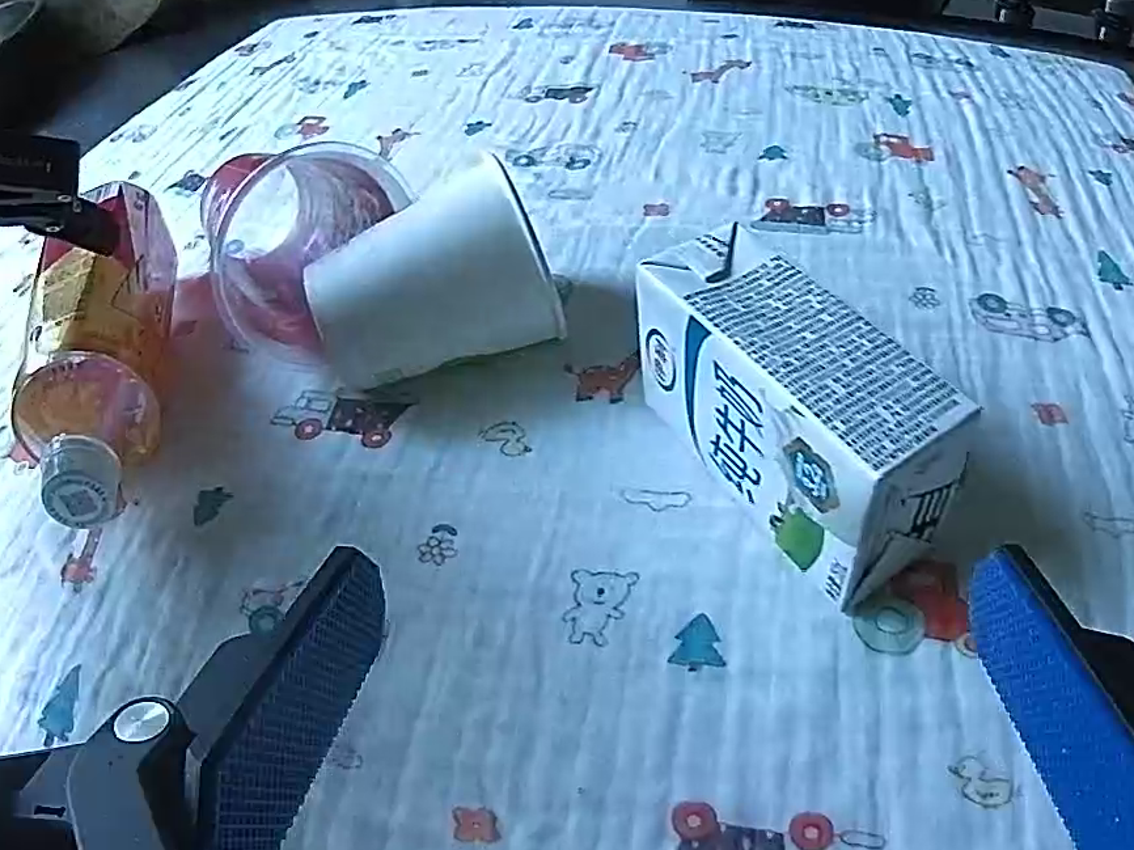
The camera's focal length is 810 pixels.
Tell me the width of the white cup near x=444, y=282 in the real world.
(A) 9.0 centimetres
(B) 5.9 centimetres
B

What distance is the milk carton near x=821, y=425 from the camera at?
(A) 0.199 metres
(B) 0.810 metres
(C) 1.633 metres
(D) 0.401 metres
A

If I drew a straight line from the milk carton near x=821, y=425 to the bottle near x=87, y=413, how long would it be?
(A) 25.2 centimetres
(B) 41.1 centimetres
A

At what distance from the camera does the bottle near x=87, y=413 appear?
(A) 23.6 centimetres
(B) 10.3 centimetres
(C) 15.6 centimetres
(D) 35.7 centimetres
A

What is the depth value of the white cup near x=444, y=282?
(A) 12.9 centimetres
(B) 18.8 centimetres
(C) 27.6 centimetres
C

